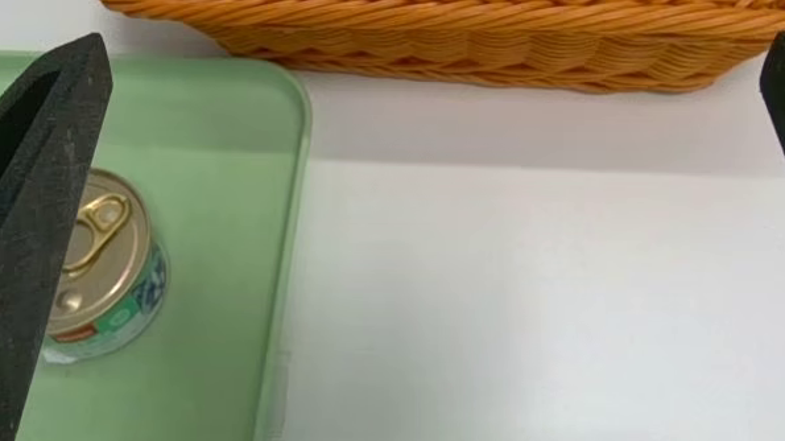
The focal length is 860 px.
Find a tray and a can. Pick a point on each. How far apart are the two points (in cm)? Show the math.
Tray: pixel (193, 357), depth: about 32.0 cm
Can: pixel (108, 263), depth: about 30.7 cm
Offset in the image plane: about 4.7 cm
Depth offset = 32.0 - 30.7 = 1.3 cm
Distance = sqrt(offset in the image plane^2 + depth offset^2) = sqrt(4.7^2 + 1.3^2) = 4.9 cm
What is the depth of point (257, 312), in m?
0.328
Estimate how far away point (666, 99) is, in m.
0.372
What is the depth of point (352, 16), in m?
0.301
